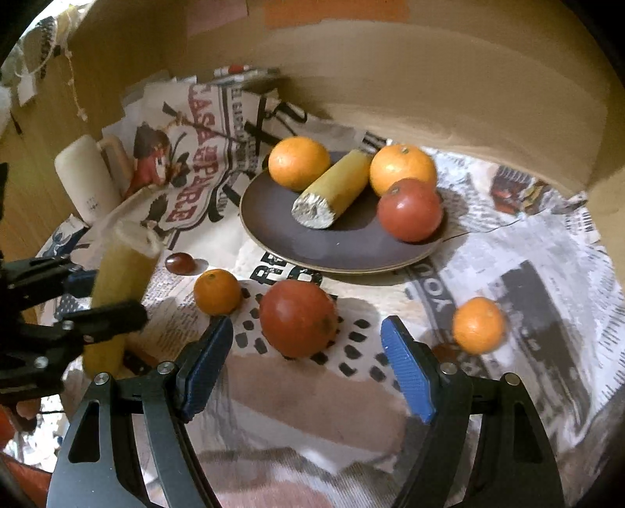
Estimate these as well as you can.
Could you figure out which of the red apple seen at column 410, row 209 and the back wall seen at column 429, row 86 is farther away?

the back wall

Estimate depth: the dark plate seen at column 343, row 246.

~18.9 centimeters

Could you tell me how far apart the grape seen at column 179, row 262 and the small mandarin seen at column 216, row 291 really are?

~6.5 centimeters

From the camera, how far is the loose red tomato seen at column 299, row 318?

~11.8 centimeters

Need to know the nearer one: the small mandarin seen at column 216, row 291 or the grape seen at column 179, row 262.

the small mandarin

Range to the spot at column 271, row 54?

~26.9 centimeters

